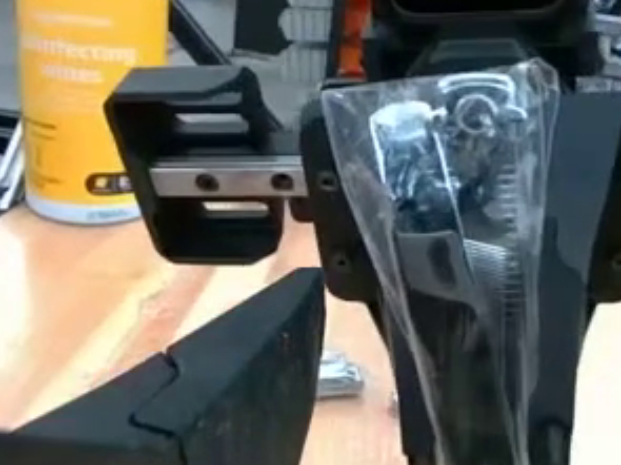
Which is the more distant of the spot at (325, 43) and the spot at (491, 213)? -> spot at (325, 43)
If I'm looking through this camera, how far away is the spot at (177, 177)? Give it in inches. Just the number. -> 7.3
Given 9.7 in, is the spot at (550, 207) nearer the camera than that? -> yes
